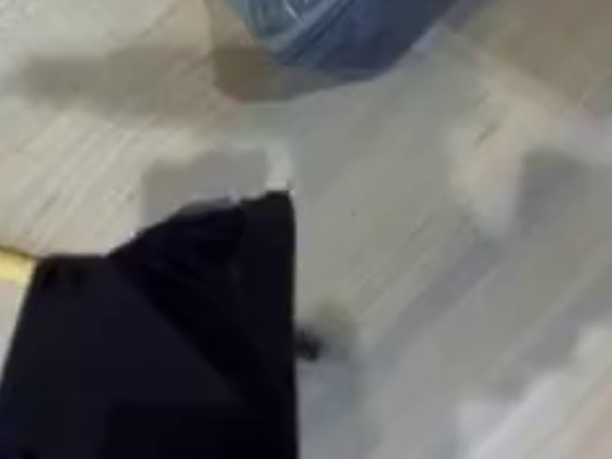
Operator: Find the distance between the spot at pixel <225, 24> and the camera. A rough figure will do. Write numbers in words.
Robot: Thirty-six centimetres
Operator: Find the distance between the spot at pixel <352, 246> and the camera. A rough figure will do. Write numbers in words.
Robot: Thirty-seven centimetres
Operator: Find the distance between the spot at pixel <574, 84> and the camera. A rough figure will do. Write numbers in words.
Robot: Thirty-eight centimetres
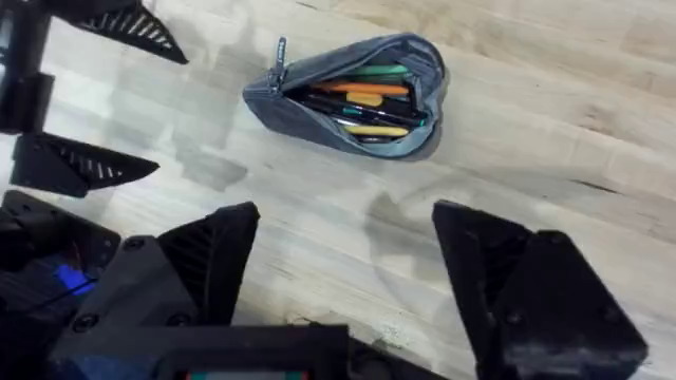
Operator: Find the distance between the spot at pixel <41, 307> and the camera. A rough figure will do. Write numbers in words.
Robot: Fifty-seven centimetres
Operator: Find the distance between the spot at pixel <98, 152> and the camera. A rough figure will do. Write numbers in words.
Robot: Thirty-three centimetres
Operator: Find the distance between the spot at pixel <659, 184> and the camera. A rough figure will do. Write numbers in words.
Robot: Forty-two centimetres
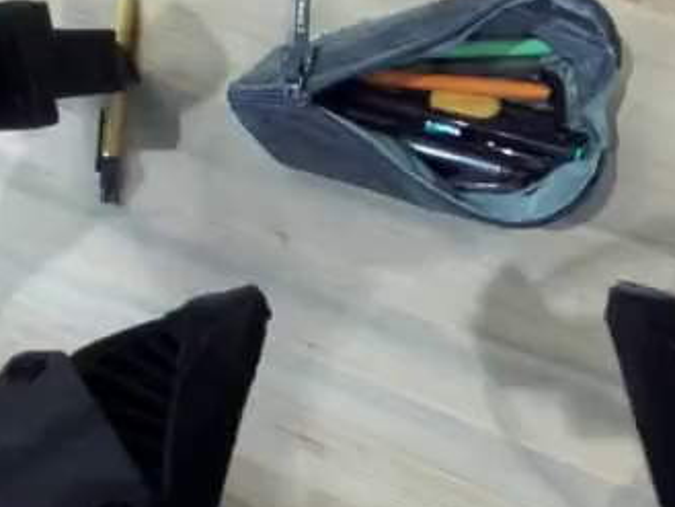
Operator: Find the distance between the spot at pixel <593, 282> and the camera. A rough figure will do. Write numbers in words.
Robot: Forty-five centimetres
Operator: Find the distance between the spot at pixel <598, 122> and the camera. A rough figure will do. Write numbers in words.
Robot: Forty-one centimetres
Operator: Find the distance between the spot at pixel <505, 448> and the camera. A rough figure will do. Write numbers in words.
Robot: Forty-seven centimetres
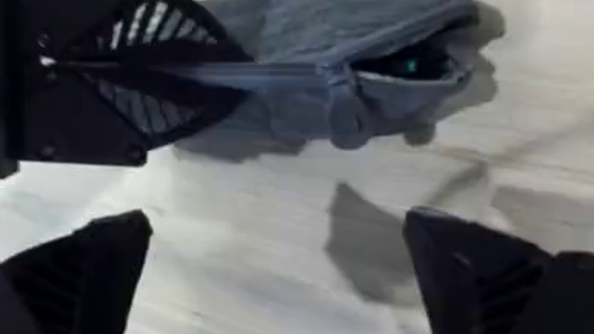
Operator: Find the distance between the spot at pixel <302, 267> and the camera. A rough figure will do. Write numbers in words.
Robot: Thirty-four centimetres
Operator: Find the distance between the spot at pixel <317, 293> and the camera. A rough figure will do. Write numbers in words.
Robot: Thirty-four centimetres
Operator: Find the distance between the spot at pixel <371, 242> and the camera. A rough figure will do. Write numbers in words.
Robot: Thirty-two centimetres
